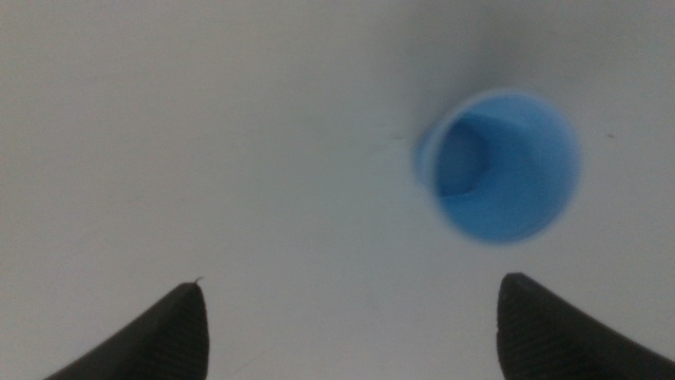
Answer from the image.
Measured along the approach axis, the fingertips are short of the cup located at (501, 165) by 15 cm.
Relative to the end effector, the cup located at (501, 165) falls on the right.
